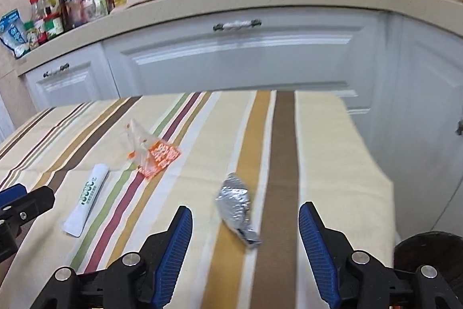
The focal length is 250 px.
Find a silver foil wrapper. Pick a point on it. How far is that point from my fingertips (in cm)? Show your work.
Where the fingertips would meet: pixel (247, 218), depth ≈ 12.9 cm
Silver foil wrapper: pixel (233, 198), depth ≈ 19.1 cm
Ahead = object depth − fingertip depth = 19.1 − 12.9 = 6.2 cm
Right of the fingertips ≈ -1.0 cm
Down from the fingertips ≈ 0.1 cm
Straight-line distance = √(ahead² + right² + down²) = √(6.2² + (-1.0)² + 0.1²) = 6.3 cm
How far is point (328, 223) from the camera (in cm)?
18.0
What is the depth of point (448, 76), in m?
0.347
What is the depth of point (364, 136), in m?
0.761
